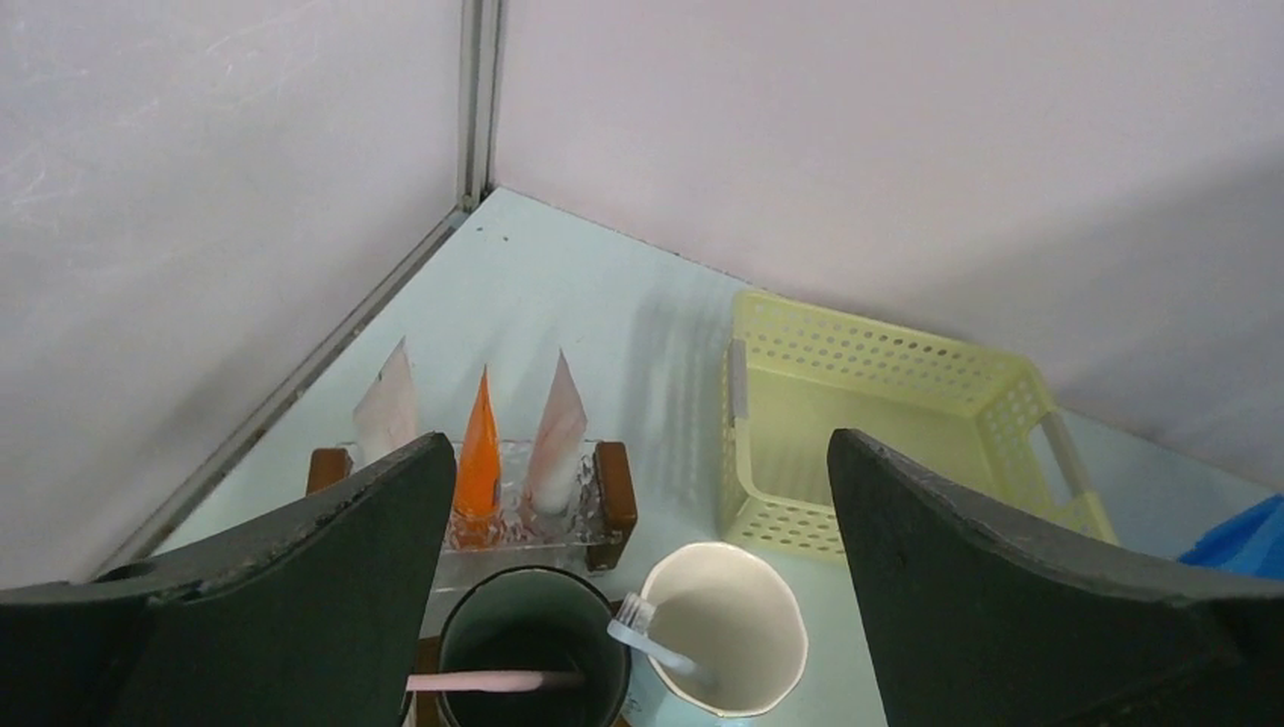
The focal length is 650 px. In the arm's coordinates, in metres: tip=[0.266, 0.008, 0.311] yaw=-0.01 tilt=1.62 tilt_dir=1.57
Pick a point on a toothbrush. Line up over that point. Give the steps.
Toothbrush: at (635, 614)
Where the gripper would land: below the image
Offset right in the image ≈ 0.022 m
Offset up in the image ≈ 0.008 m
Image right, in the arm's axes = (cos(yaw), sin(yaw)) = (cos(-0.01), sin(-0.01)) = (1.000, -0.010)
Image up, in the arm's axes = (-sin(yaw), cos(yaw)) = (0.010, 1.000)
Move = offset right · image right + offset up · image up = 0.022 · (1.000, -0.010) + 0.008 · (0.010, 1.000) = (0.022, 0.008) m
Target = tip + move = (0.266, 0.008) + (0.022, 0.008) = (0.288, 0.016) m
Length of the move = √(0.022² + 0.008²) = 0.023 m
Lined up before the move (within 0.02 m)? 0.023 ≥ 0.02, so no
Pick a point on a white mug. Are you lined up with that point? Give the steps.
White mug: at (729, 617)
Where the gripper would land: below the image
Offset right in the image ≈ 0.092 m
Offset up in the image ≈ 0.050 m
Image right, in the arm's axes = (cos(yaw), sin(yaw)) = (cos(-0.01), sin(-0.01)) = (1.000, -0.010)
Image up, in the arm's axes = (-sin(yaw), cos(yaw)) = (0.010, 1.000)
Move = offset right · image right + offset up · image up = 0.092 · (1.000, -0.010) + 0.050 · (0.010, 1.000) = (0.092, 0.049) m
Target = tip + move = (0.266, 0.008) + (0.092, 0.049) = (0.358, 0.057) m
Length of the move = √(0.092² + 0.049²) = 0.104 m
Lined up (within 0.02 m)? 0.104 ≥ 0.02, so no
